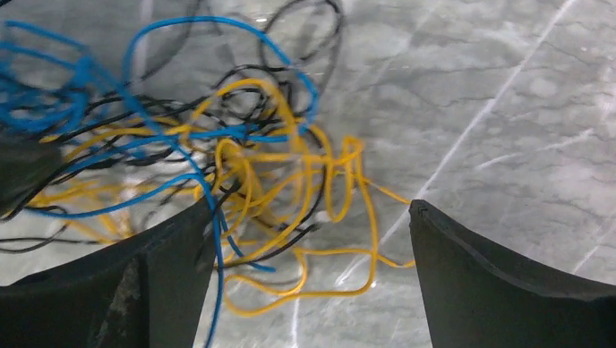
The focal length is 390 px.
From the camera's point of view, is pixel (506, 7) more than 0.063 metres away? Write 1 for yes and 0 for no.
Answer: 1
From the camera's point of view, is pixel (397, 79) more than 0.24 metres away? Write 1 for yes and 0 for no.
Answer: 0
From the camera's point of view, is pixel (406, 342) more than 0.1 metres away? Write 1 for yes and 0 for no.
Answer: 1
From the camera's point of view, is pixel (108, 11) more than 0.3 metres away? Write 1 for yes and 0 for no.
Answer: 0
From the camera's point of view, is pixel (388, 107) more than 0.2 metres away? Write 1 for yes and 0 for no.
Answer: 0
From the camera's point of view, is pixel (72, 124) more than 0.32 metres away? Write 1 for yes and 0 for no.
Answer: 0
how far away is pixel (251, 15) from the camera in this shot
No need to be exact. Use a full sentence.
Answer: Judging by eye, pixel (251, 15) is 0.14 metres from the camera.
